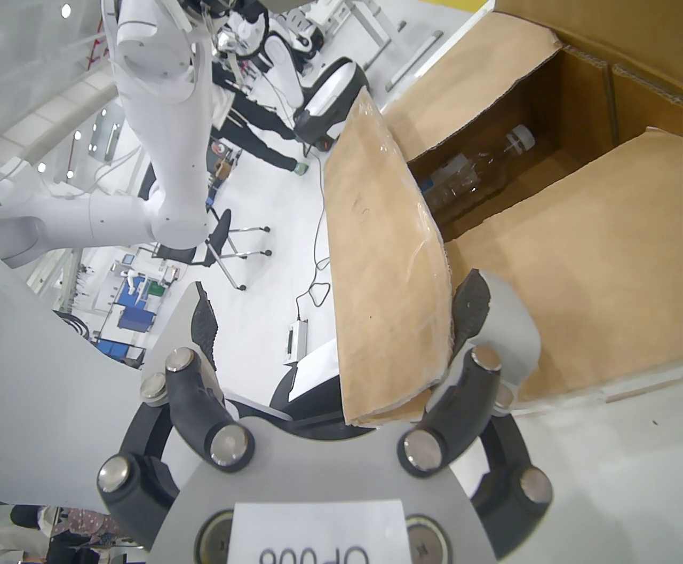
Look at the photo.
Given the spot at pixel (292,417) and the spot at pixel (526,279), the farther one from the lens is the spot at pixel (292,417).
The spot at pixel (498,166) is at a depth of 29.2 cm.
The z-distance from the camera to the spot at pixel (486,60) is 18.0 cm.
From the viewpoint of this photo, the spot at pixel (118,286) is 392.9 cm away.
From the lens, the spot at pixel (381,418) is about 14.7 cm away.
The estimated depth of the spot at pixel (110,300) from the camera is 390.2 cm.
